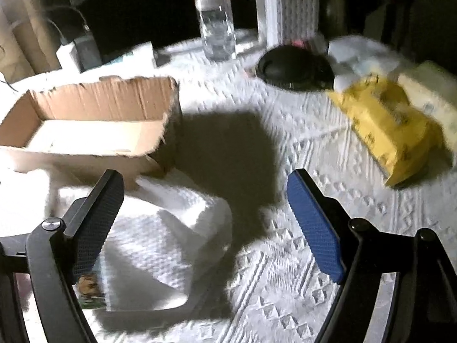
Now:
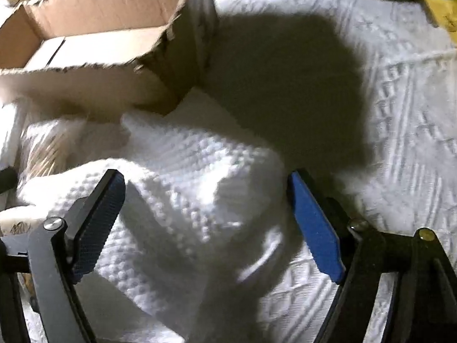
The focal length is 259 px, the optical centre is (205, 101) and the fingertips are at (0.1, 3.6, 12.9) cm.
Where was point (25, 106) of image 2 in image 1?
[53, 174]
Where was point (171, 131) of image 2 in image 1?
[169, 188]
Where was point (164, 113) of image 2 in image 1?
[159, 178]
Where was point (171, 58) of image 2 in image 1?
[163, 151]
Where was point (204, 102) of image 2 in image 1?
[180, 175]
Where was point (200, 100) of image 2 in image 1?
[178, 174]
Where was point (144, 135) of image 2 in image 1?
[154, 189]
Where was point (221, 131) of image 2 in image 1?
[193, 190]
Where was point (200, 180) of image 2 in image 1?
[185, 213]
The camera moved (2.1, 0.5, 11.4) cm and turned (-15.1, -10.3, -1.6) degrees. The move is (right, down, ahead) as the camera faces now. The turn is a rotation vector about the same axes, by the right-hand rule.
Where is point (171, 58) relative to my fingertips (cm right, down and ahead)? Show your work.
Same point in image 1: (163, 151)
Lens distortion: small
Corrected for the turn = (163, 151) rotated by (15.1, 10.3, 1.6) degrees = (210, 81)
Parallax in x = 210 - 171 = 39 px
Pixels from centre = 210 - 205 = 5 px
Depth = (focal length * move right - pixels from centre * move ahead) / parallax = (259 * 2.1 - 5 * 11.4) / 39 = (543.9 - 57) / 39 = 486.9 / 39 = 12.5 cm
Right of the camera = (x - centre x) * depth / focal length = (171 - 205) * 12.5 / 259 = -1.6 cm
Down from the camera = (y - centre y) * depth / focal length = (58 - 101) * 12.5 / 259 = -2.1 cm
Offset = (right, down, depth) - fingertips = (-1.6, -2.1, 12.5) - (0.1, 3.6, 12.9) = (-1.7, -5.7, -0.4) cm
Between the fingers? no
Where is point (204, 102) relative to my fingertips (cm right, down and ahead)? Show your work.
Same point in image 1: (180, 175)
Lens distortion: small
Corrected for the turn = (180, 175) rotated by (15.1, 10.3, 1.6) degrees = (226, 105)
Parallax in x = 226 - 204 = 22 px
Pixels from centre = 226 - 205 = 21 px
Depth = (focal length * move right - pixels from centre * move ahead) / parallax = (259 * 2.1 - 21 * 11.4) / 22 = (543.9 - 239.4) / 22 = 304.5 / 22 = 13.8 cm
Right of the camera = (x - centre x) * depth / focal length = (204 - 205) * 13.8 / 259 = -0.1 cm
Down from the camera = (y - centre y) * depth / focal length = (102 - 101) * 13.8 / 259 = 0.1 cm
Offset = (right, down, depth) - fingertips = (-0.1, 0.1, 13.8) - (0.1, 3.6, 12.9) = (-0.2, -3.5, 0.9) cm
Between the fingers? no
